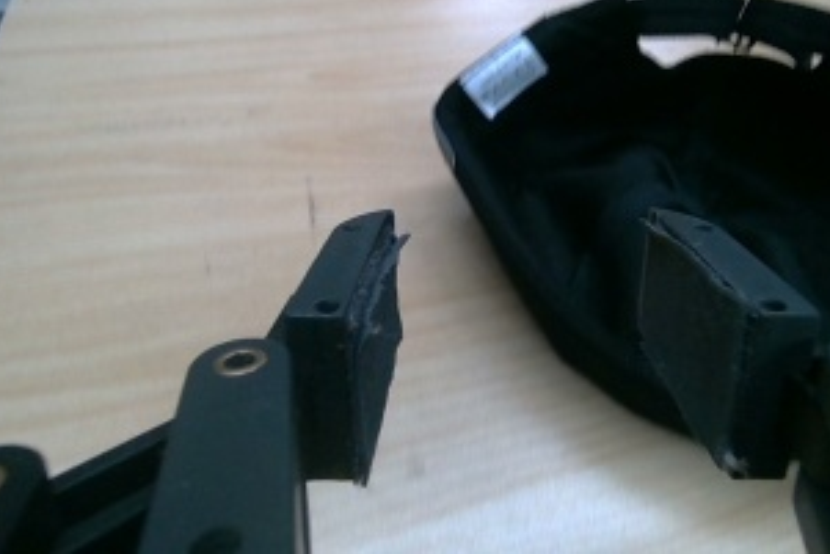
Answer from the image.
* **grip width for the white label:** 1.9 centimetres
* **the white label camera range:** 23.3 centimetres
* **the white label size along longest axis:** 3.2 centimetres
